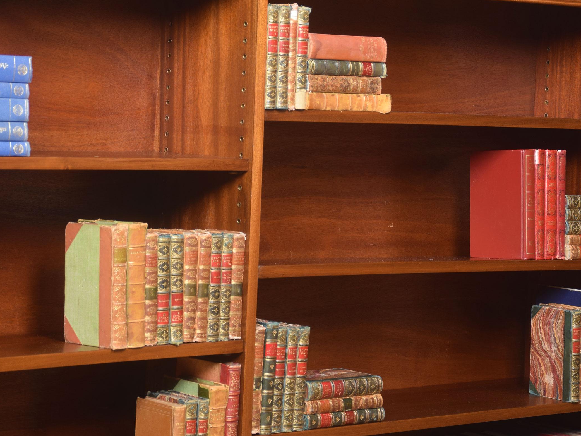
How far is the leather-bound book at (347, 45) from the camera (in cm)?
258.8
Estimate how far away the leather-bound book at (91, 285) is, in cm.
230.5
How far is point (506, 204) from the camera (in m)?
2.94
